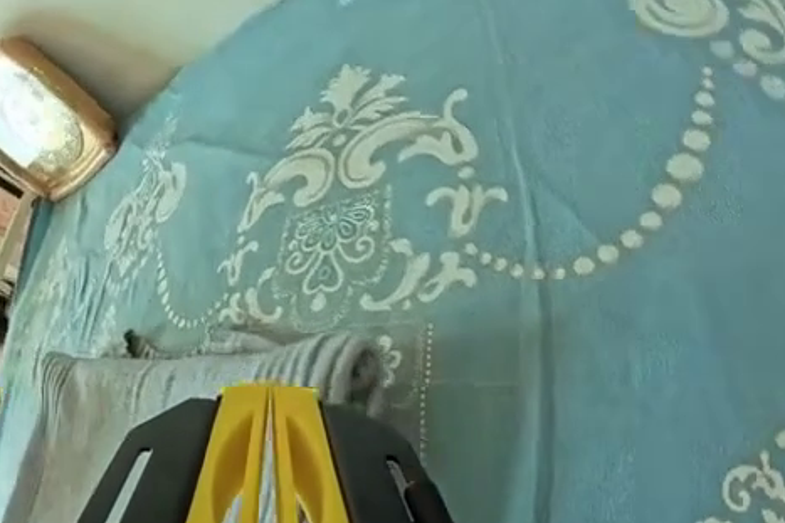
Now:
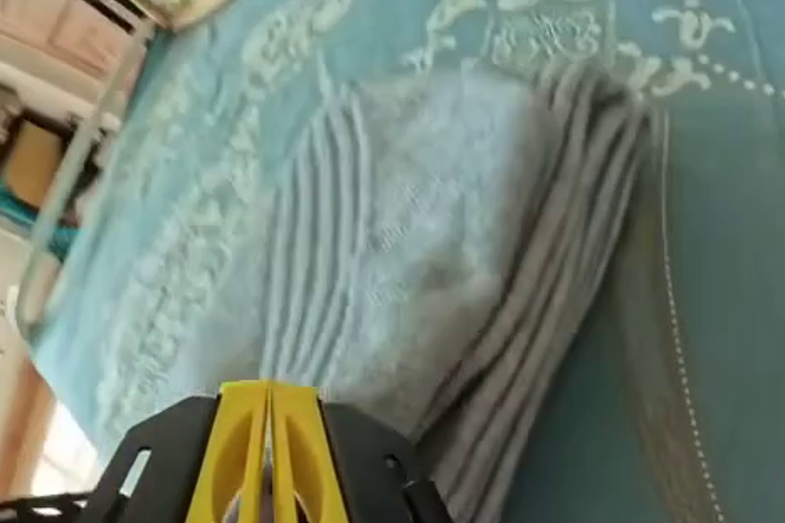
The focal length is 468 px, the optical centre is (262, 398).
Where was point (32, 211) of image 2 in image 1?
out of view
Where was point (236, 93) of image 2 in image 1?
[99, 282]
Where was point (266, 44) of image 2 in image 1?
[121, 231]
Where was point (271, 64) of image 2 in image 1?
[124, 256]
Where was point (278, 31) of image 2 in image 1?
[130, 217]
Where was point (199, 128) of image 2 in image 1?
[72, 316]
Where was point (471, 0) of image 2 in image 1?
[272, 196]
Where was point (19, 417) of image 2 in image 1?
out of view
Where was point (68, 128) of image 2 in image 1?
out of view
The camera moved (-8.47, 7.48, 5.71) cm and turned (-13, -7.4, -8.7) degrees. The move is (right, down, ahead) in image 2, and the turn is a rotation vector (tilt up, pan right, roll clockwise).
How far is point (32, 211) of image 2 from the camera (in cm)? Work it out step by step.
In image 1: out of view, so can't triangulate
Depth ≈ 210.4 cm
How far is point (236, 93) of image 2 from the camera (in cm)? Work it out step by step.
In image 1: (99, 282)
Lens distortion: too large to triangulate
Depth ≈ 57.3 cm
